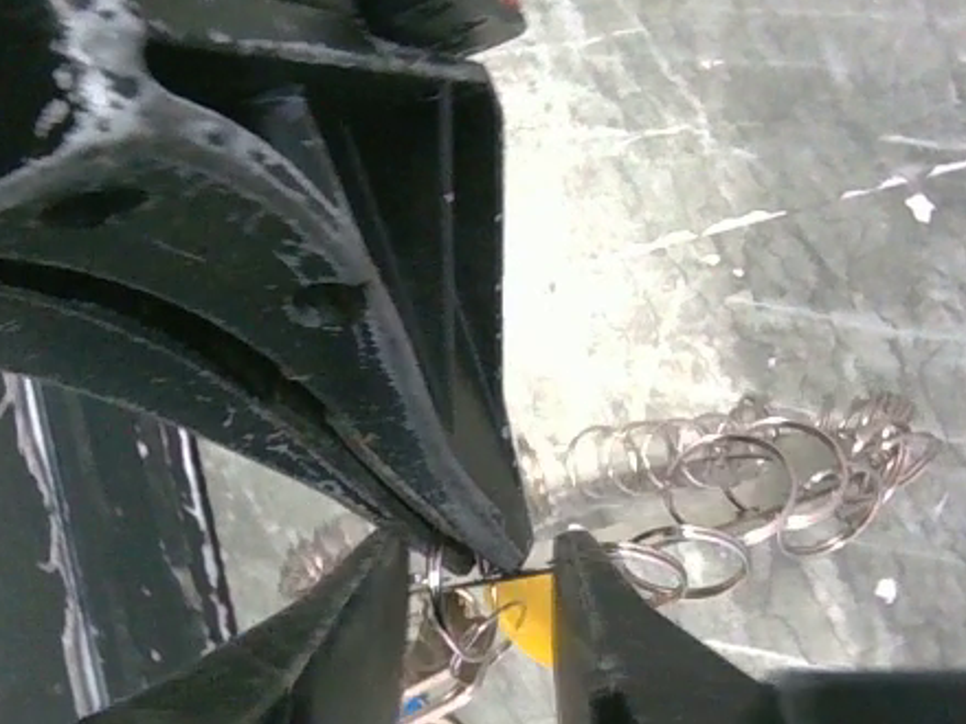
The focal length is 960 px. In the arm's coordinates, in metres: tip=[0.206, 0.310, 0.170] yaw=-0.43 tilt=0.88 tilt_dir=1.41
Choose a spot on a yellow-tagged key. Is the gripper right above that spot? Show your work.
Yellow-tagged key: pixel (523, 600)
Going straight down, the gripper lands at: (485, 547)
Offset right in the image ≈ 0.002 m
Offset up in the image ≈ -0.011 m
Image right, in the arm's axes = (cos(yaw), sin(yaw)) = (cos(-0.43), sin(-0.43)) = (0.909, -0.417)
Image up, in the arm's axes = (-sin(yaw), cos(yaw)) = (0.417, 0.909)
Move = offset right × image right + offset up × image up = 0.002 × (0.909, -0.417) + (-0.011) × (0.417, 0.909) = (-0.003, -0.011) m
Target = tip + move = (0.206, 0.310) + (-0.003, -0.011) = (0.203, 0.299) m
Distance to move = √((-0.003)² + (-0.011)²) = 0.011 m
Lined up (within 0.02 m)? 0.011 < 0.02, so yes
